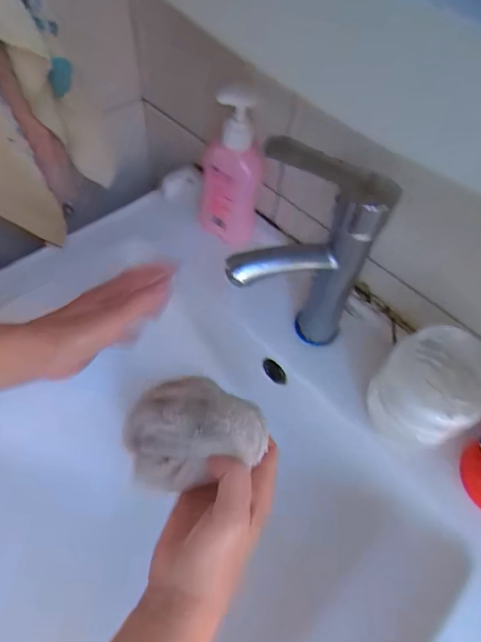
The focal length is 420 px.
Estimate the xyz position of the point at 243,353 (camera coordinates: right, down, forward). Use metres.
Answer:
(0.004, 0.037, 0.480)

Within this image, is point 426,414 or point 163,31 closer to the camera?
point 426,414

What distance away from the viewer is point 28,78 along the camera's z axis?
0.384 metres

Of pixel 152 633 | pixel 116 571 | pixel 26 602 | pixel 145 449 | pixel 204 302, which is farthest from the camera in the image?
pixel 204 302

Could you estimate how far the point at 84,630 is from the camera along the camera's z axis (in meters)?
0.377

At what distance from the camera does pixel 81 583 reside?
0.397 meters

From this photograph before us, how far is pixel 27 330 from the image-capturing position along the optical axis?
12.80 inches

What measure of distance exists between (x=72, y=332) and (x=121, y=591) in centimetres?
26.3

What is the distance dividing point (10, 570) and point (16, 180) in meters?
0.380

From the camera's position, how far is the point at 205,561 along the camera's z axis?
0.261 metres

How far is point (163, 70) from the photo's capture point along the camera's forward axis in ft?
1.669

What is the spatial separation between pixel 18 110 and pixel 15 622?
0.474m

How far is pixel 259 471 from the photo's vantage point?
0.999 ft

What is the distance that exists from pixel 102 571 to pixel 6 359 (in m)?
0.236

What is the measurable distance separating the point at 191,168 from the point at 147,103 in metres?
0.104

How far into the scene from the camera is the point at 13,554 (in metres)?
0.387

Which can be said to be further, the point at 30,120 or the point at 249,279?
the point at 30,120

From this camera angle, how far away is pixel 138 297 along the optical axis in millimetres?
338

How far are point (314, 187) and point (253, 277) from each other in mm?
159

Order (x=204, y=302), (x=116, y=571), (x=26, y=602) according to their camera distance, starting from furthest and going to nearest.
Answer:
(x=204, y=302) → (x=116, y=571) → (x=26, y=602)

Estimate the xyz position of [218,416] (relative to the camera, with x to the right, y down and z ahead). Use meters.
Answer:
(-0.016, 0.067, 0.292)

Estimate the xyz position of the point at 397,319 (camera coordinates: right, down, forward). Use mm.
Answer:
(172, -1, 459)

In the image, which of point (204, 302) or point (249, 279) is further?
point (204, 302)
